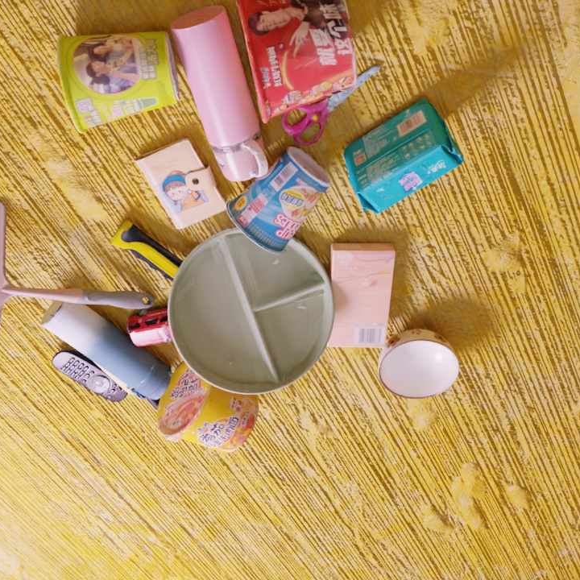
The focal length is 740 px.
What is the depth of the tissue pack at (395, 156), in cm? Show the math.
Edges: (352, 185), (447, 127)
Physical size across the line of sight ≈ 13.3 cm
Size in the image = √((447 − 352)² + (185 − 127)²) = 111 px
Distance = focal length × physical size ÷ size in the image = 740 × 13.3 ÷ 111 = 88.7 cm
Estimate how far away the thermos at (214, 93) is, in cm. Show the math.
Edges: (195, 9), (246, 180)
Physical size across the line of sight ≈ 20.8 cm
Size in the image = √((246 − 195)² + (180 − 9)²) = 178 px
Distance = focal length × physical size ÷ size in the image = 740 × 20.8 ÷ 178 = 86.5 cm
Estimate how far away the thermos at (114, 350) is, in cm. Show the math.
Edges: (50, 306), (164, 391)
Physical size across the line of sight ≈ 21.7 cm
Size in the image = √((164 − 50)² + (391 − 306)²) = 142 px
Distance = focal length × physical size ÷ size in the image = 740 × 21.7 ÷ 142 = 113.1 cm
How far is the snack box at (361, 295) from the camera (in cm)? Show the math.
Edges: (363, 243), (360, 347)
Physical size across the line of sight ≈ 14.6 cm
Size in the image = √((363 − 360)² + (347 − 243)²) = 104 px
Distance = focal length × physical size ÷ size in the image = 740 × 14.6 ÷ 104 = 103.9 cm
